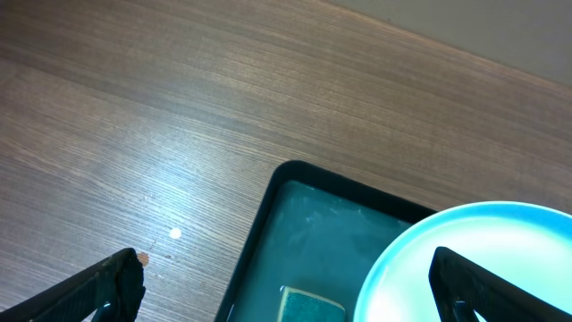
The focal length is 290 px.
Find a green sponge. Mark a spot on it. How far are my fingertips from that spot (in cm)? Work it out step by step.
Where the fingertips would meet: at (283, 264), depth ≈ 9.5 cm
Green sponge: at (305, 308), depth ≈ 25.1 cm
Forward = object depth - fingertip depth = 25.1 - 9.5 = 15.6 cm
Right of the fingertips ≈ 1.7 cm
Down from the fingertips ≈ 9.4 cm
Total distance = sqrt(forward^2 + right^2 + down^2) = sqrt(15.6^2 + 1.7^2 + 9.4^2) = 18.3 cm
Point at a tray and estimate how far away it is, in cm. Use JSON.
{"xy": [328, 220], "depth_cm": 30.9}
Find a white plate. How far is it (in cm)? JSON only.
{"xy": [511, 236], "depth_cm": 19.4}
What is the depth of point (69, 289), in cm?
6.7
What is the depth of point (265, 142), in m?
0.341
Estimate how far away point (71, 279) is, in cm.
7.2
